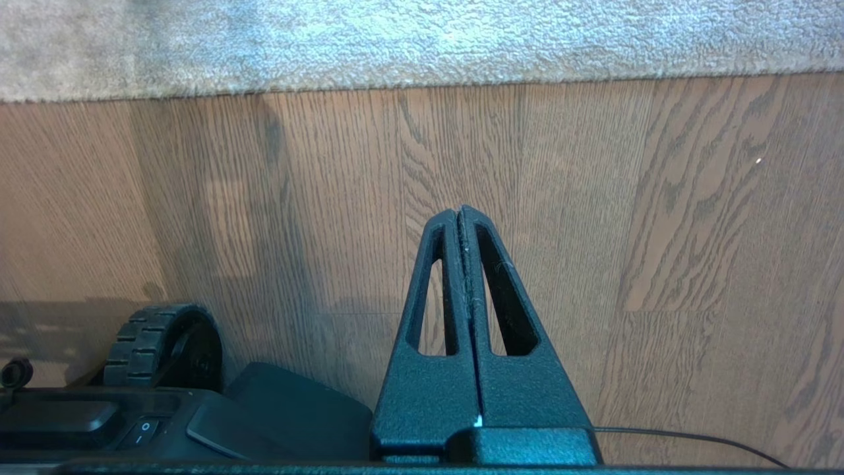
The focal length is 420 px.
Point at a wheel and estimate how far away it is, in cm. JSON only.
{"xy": [168, 338], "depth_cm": 45.7}
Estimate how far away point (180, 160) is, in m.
0.466
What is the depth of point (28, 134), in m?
0.461
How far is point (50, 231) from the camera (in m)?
0.510
